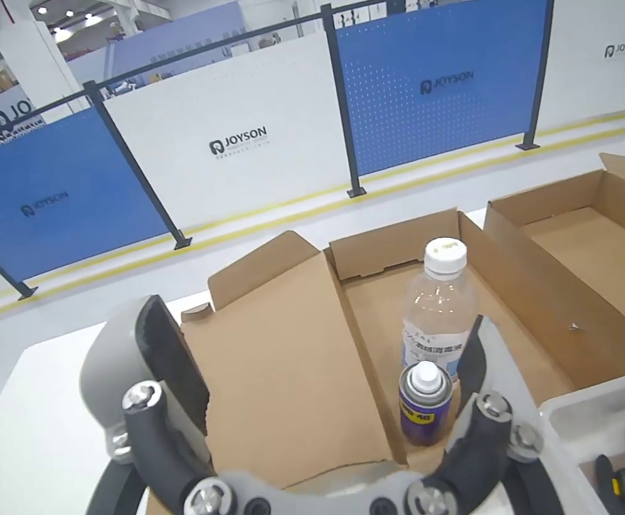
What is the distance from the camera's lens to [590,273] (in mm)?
393

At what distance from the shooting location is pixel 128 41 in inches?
99.26

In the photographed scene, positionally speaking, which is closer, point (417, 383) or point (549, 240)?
point (417, 383)

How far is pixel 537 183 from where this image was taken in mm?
2028

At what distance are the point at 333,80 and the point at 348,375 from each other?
221.3 cm

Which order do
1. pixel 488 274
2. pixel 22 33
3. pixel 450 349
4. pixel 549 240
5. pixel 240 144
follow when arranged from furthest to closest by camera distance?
pixel 22 33 > pixel 240 144 > pixel 549 240 > pixel 488 274 > pixel 450 349

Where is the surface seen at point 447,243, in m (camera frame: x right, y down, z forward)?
(0.102, -0.011, 0.230)

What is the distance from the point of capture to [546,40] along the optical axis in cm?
209.4

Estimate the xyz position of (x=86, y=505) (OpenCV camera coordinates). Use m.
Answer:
(-0.261, 0.280, 0.296)

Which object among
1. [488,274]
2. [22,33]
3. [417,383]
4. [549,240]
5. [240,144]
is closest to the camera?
[417,383]

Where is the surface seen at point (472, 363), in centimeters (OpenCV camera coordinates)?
(5.7, 3.7, 10.0)

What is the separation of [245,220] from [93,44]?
2.035 m

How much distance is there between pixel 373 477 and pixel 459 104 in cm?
264.1

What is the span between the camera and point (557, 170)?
2095 millimetres

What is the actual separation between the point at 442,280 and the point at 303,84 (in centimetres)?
218.6

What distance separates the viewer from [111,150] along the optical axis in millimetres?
2099

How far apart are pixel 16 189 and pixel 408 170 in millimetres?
2915

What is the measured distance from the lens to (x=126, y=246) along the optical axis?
2562 mm

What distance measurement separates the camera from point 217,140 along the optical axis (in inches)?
85.98

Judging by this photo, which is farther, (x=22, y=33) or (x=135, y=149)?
(x=22, y=33)

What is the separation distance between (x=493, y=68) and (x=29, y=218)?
3517mm

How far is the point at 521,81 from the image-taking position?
88.30 inches

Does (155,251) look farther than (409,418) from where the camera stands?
Yes
